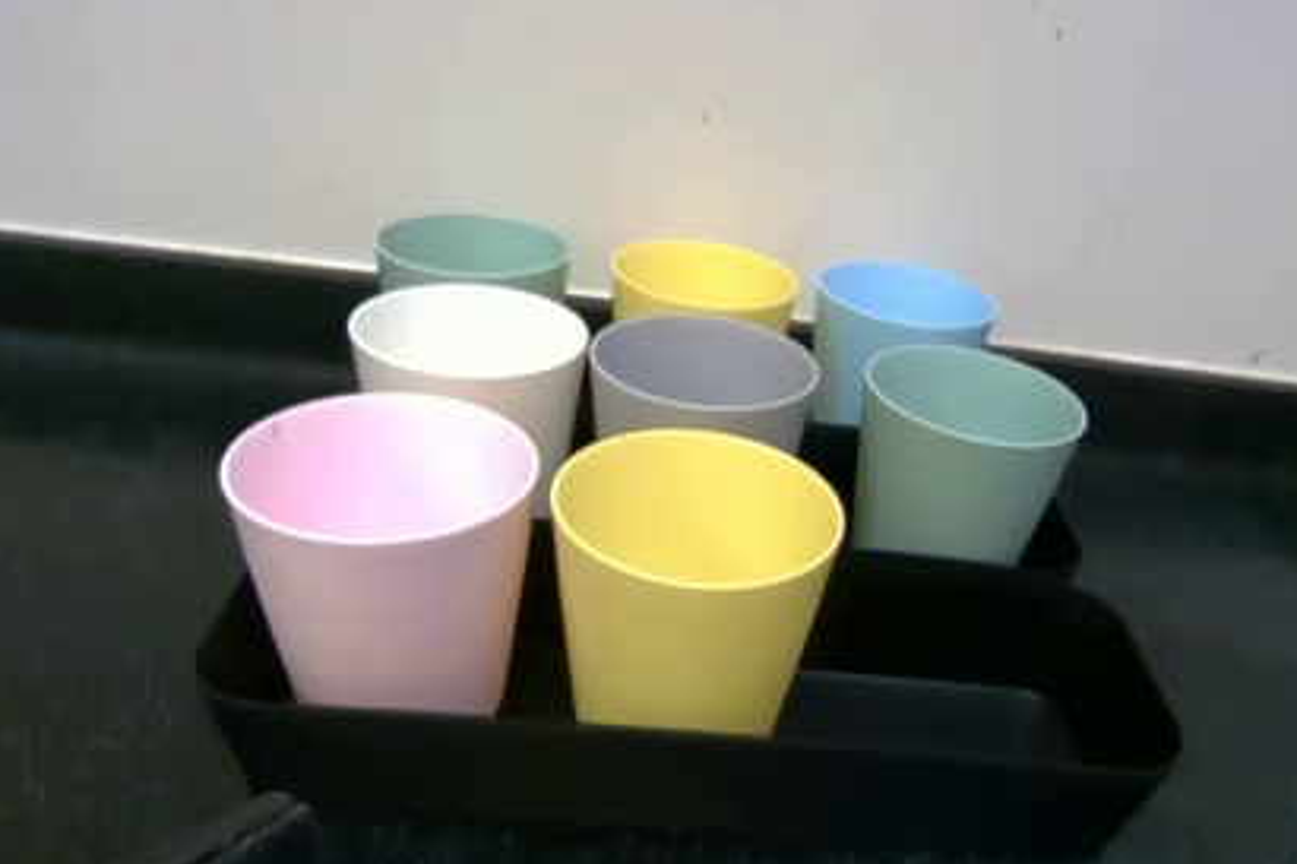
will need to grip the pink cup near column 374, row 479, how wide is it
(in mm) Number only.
66
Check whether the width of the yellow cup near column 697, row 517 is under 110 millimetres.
Yep.
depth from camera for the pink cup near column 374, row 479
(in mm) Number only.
291
